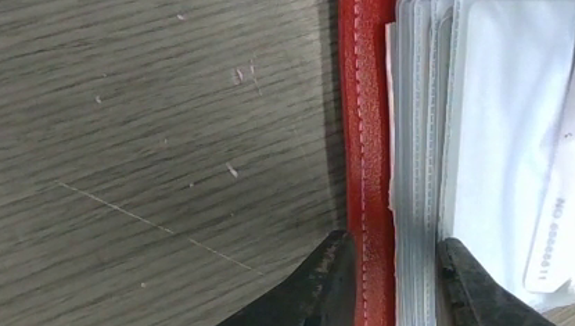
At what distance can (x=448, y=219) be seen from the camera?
0.472ft

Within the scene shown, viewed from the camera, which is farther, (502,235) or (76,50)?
(502,235)

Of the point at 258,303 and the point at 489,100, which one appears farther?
the point at 489,100

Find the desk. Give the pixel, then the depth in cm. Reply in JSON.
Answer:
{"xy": [65, 47], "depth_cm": 12.7}

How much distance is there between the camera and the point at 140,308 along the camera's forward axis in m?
0.146

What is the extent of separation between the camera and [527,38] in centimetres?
13.4

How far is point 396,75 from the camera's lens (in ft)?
0.447

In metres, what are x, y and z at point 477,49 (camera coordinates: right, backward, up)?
(0.043, -0.131, 0.026)

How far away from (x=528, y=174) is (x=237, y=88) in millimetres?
75

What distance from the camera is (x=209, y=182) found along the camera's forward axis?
0.142 m

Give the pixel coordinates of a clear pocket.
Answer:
(509, 117)

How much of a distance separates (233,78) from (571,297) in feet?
0.373

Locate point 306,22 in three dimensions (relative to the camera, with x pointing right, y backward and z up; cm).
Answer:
(0.5, -13.7, 3.2)

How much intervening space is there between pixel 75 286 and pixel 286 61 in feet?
0.222

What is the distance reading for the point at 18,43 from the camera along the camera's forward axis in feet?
0.408

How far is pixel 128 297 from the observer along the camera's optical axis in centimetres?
14.5

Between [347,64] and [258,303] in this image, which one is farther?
[347,64]

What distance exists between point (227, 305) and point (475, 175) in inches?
2.72

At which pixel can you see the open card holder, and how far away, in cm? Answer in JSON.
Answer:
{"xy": [366, 89], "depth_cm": 14.0}

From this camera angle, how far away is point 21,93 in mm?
127
